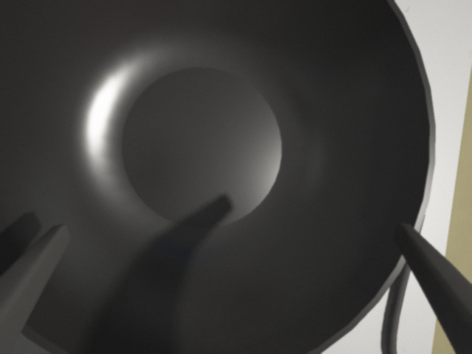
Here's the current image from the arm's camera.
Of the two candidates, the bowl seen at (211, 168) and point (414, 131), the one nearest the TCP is the bowl.
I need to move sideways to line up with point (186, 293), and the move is 0.021 meters to the left.
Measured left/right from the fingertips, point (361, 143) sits 0.062 meters to the right.
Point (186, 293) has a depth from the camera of 0.152 meters.
